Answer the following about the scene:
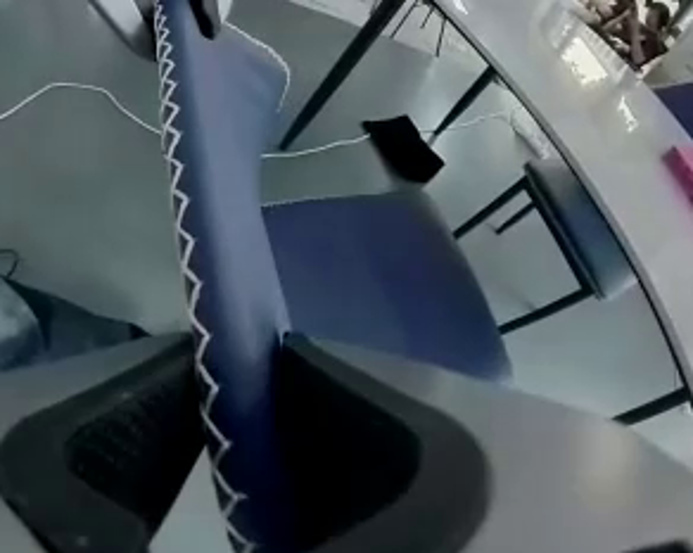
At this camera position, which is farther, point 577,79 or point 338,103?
point 338,103

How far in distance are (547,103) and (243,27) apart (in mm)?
1586

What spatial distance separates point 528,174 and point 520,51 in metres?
0.495

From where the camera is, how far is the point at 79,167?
87.1 centimetres

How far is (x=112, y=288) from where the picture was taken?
2.766 ft

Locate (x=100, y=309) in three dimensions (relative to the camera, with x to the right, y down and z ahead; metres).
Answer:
(-0.619, 0.124, 0.815)

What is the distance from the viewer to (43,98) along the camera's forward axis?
2.817 feet

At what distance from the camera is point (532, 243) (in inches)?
58.57

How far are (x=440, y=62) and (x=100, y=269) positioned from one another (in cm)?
204.3

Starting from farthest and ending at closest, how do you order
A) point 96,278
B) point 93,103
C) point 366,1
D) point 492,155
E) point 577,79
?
point 366,1 → point 492,155 → point 93,103 → point 96,278 → point 577,79

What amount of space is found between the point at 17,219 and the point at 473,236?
1.525 metres

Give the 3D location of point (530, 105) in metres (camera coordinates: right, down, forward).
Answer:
(0.238, -0.192, 0.402)

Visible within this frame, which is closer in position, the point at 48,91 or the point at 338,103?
the point at 48,91

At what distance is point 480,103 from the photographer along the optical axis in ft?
5.948

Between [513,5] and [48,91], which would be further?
[48,91]

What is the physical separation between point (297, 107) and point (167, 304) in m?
0.916

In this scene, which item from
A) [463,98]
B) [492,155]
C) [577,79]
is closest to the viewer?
[577,79]

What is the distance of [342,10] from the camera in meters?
2.031

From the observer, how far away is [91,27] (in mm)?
1029

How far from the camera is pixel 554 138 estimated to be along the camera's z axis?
394 millimetres

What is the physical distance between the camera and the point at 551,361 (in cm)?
132.2

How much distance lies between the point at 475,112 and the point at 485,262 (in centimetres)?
89.5

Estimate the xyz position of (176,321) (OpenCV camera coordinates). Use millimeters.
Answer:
(-441, 140, 912)
